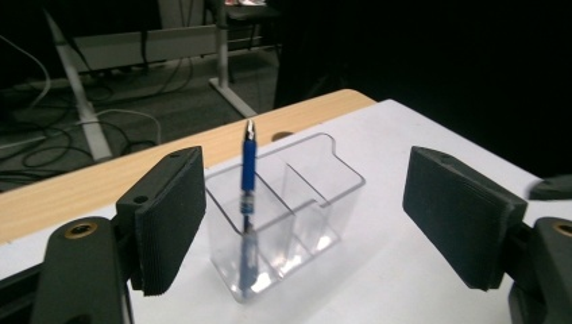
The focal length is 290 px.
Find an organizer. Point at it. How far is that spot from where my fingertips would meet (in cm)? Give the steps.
Where the fingertips would meet: at (312, 167), depth ≈ 11.2 cm
Organizer: at (308, 185), depth ≈ 26.4 cm
Forward = object depth - fingertip depth = 26.4 - 11.2 = 15.2 cm
Right of the fingertips ≈ 1.0 cm
Down from the fingertips ≈ 1.9 cm
Total distance = √(forward² + right² + down²) = √(15.2² + 1.0² + 1.9²) = 15.4 cm
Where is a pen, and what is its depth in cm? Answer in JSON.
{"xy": [248, 246], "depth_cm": 19.7}
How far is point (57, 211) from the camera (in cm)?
32.6
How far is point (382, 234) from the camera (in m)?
0.32
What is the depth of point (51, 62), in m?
1.51
